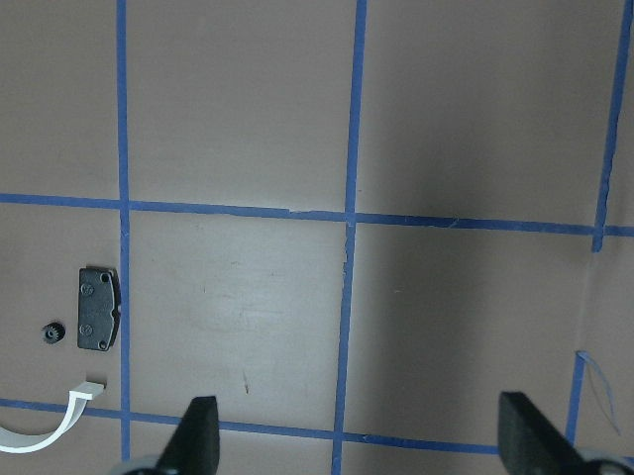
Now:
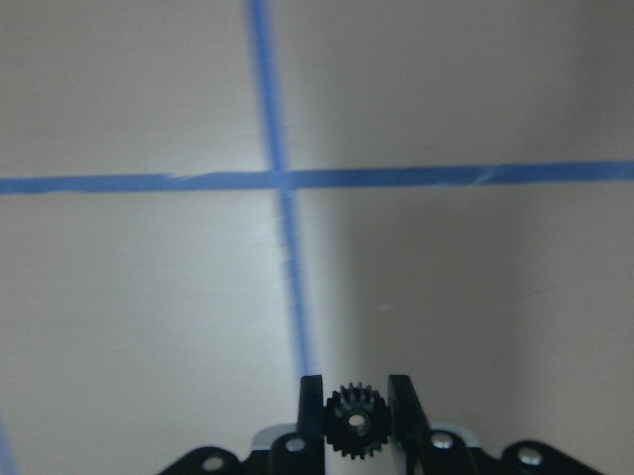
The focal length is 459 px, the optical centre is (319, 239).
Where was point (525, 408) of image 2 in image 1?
[470, 352]
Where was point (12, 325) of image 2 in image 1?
[168, 292]
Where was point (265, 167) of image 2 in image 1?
[342, 209]
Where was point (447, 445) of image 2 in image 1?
on the gripper
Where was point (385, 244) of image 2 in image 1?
[401, 255]
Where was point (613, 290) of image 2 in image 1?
[515, 286]
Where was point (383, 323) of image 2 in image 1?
[397, 299]
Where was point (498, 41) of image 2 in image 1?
[463, 160]
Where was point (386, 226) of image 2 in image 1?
[403, 245]
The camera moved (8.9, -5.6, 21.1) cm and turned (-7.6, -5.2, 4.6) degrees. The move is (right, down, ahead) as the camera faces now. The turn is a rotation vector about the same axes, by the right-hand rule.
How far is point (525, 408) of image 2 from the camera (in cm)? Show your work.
In image 1: (470, 352)
Lens distortion: small
Without the rotation = (470, 352) rotated by (7.6, 5.2, -4.6) degrees = (520, 278)
Parallax in y = 278 - 408 = -130 px
Pixels from centre = 278 - 239 = 39 px
Depth = (focal length * move down - pixels from centre * move ahead) / parallax = (459 * (-5.6) - 39 * 21.1) / (-130) = (-2570.4 - 822.9) / (-130) = -3393.3 / (-130) = 26.1 cm
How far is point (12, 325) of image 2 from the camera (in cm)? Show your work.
In image 1: (168, 292)
Lens distortion: small
Without the rotation = (168, 292) rotated by (7.6, 5.2, -4.6) degrees = (216, 240)
Parallax in x = 216 - 12 = 204 px
Pixels from centre = 216 - 319 = -103 px
Depth = (focal length * move right - pixels from centre * move ahead) / parallax = (459 * 8.9 - (-103) * 21.1) / 204 = (4085.1 - (-2173.3)) / 204 = 6258.4 / 204 = 30.7 cm
